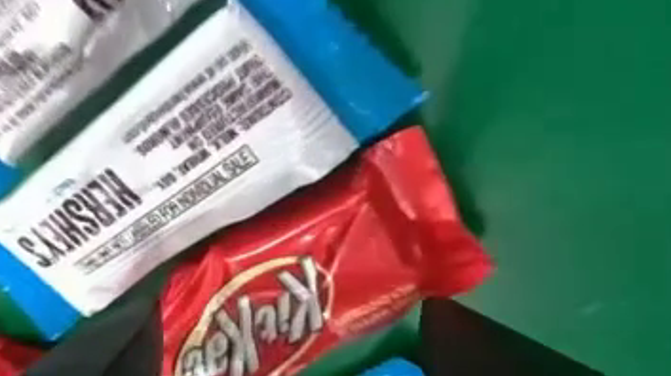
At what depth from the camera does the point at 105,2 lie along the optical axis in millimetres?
84

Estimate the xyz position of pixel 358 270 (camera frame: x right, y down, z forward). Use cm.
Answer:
(0.4, 1.5, 10.9)

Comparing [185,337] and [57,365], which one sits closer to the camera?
[57,365]

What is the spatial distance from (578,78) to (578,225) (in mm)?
29

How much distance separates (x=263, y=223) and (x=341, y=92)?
29 mm

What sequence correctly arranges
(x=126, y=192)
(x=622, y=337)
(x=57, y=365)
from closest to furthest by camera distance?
(x=57, y=365) → (x=126, y=192) → (x=622, y=337)

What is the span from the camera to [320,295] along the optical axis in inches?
4.39

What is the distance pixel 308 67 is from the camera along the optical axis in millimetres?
90

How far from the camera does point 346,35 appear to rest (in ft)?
0.292

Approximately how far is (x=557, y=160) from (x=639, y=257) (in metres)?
0.027

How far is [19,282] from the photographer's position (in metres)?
0.117

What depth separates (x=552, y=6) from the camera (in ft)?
0.311

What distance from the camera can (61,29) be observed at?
0.086 meters

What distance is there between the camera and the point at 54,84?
0.302 ft

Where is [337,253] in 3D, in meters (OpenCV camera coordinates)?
(0.000, 0.011, 0.108)

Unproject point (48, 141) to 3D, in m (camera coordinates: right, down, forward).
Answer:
(-0.049, -0.008, 0.100)

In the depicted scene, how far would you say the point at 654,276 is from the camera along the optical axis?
4.82 inches

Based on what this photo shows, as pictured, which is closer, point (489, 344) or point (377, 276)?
point (489, 344)

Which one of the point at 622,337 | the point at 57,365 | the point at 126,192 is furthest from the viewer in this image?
the point at 622,337

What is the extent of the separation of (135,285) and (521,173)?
0.240 ft

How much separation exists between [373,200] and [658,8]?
0.048m

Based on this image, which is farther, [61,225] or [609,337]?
[609,337]

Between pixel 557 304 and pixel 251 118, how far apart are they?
74mm
